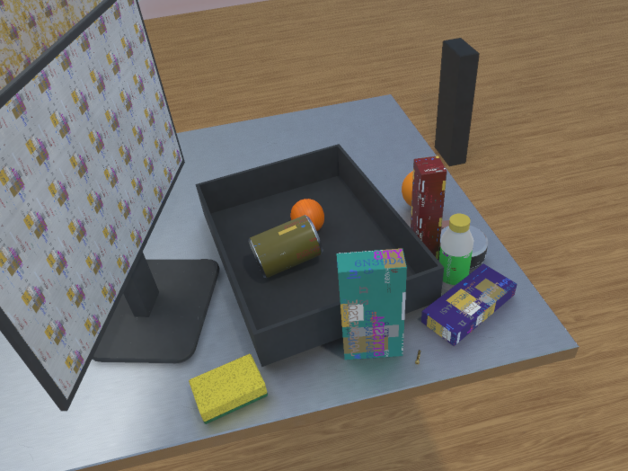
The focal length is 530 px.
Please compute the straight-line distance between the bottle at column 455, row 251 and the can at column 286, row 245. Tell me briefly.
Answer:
Roughly 10.6 inches.
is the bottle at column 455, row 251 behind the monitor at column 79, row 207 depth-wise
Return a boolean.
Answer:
true
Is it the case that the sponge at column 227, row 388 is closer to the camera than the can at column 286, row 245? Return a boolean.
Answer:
true
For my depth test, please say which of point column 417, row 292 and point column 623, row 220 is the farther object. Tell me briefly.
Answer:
Looks like point column 623, row 220.
